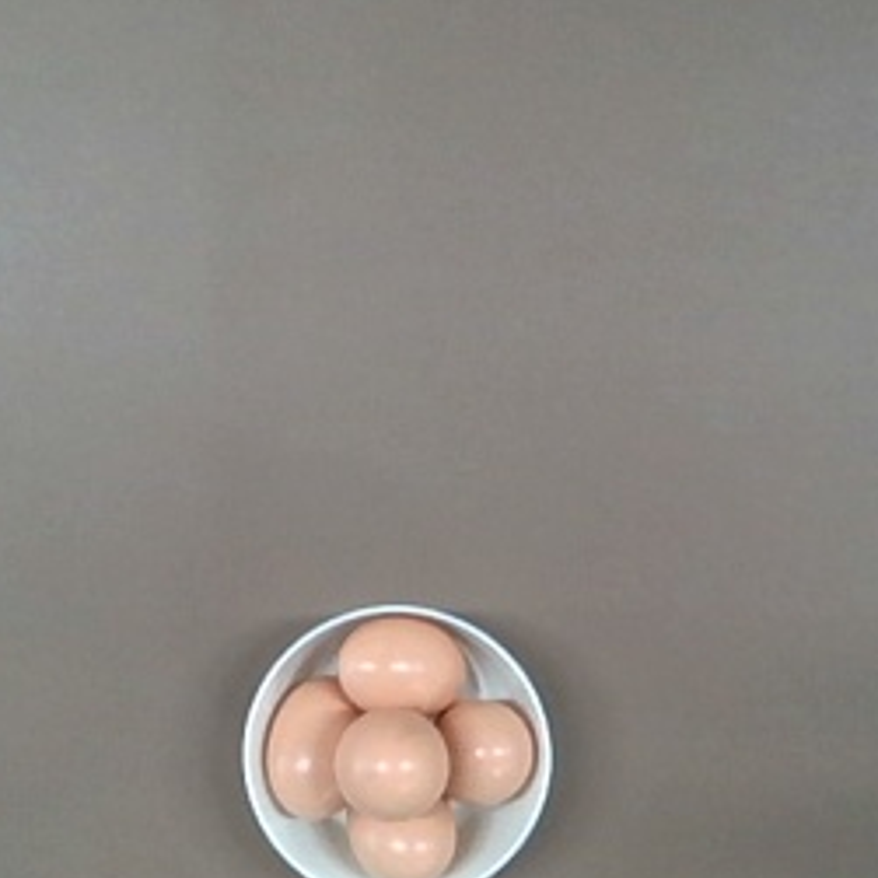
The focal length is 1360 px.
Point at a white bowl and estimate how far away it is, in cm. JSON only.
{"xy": [494, 830], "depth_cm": 53.6}
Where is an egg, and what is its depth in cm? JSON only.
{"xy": [393, 767], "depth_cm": 50.5}
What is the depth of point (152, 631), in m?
0.571
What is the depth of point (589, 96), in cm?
54.7
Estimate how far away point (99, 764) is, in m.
0.576
